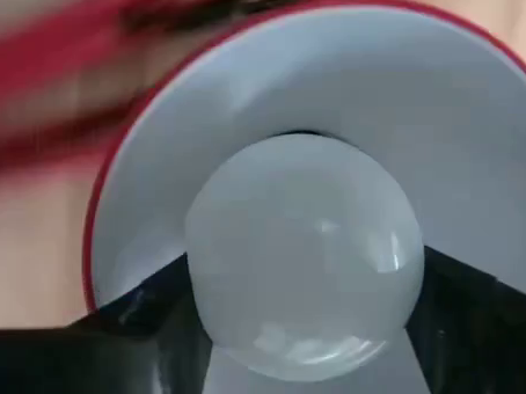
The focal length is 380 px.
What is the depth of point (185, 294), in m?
0.071
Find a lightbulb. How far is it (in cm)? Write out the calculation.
Location: (306, 247)
Edge pixels: (191, 278), (420, 235)
Size in pixels = √((420 - 191)² + (278 - 235)²) = 233 px
Real size ≈ 5.0 cm
Distance = focal length × real size / size in pixels = 380 × 5.0 / 233 = 8.2 cm
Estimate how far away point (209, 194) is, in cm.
8.2
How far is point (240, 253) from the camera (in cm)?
7.8
